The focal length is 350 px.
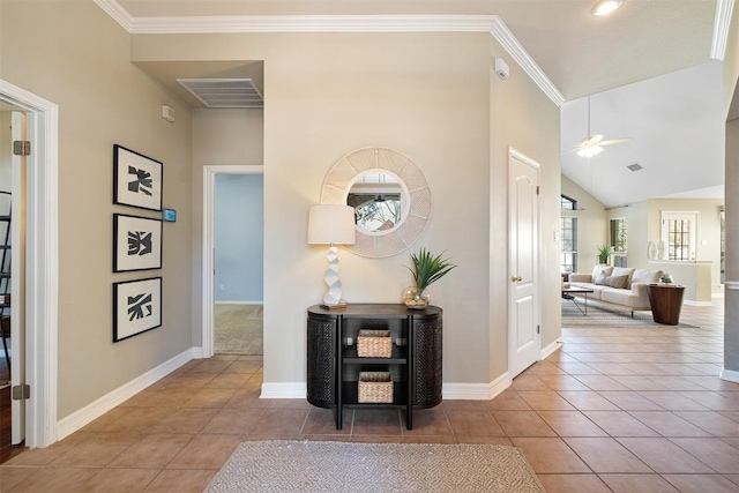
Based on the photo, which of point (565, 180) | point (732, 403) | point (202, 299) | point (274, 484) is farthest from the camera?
point (565, 180)

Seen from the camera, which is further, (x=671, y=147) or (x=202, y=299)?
(x=671, y=147)

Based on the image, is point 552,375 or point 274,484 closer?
point 274,484

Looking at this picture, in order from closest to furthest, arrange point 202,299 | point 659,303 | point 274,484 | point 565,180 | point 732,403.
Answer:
point 274,484 → point 732,403 → point 202,299 → point 659,303 → point 565,180

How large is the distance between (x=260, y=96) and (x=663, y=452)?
409 centimetres

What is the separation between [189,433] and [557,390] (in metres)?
2.79

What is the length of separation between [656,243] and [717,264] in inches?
61.6

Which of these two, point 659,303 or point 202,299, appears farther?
point 659,303

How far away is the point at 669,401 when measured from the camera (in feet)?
8.86

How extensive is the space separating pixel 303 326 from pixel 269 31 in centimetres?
234

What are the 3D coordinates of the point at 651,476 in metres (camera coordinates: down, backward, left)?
(1.21, -1.83, -1.49)

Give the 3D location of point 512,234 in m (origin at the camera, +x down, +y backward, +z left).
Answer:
(-0.10, -3.04, -1.25)

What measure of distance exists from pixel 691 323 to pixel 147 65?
7891 millimetres

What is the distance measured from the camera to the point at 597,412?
252 cm

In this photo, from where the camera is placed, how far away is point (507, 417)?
2.43 m

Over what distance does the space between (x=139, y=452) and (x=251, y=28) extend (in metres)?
3.03

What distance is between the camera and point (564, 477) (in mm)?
1820

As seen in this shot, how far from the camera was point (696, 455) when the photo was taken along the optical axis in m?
2.01

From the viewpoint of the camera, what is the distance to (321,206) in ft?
7.92

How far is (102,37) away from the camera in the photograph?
2.50 meters

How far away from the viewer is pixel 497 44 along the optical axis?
2840 millimetres

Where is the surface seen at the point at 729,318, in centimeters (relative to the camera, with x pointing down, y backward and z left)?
(65, -313, -324)

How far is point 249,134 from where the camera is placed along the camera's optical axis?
369 cm
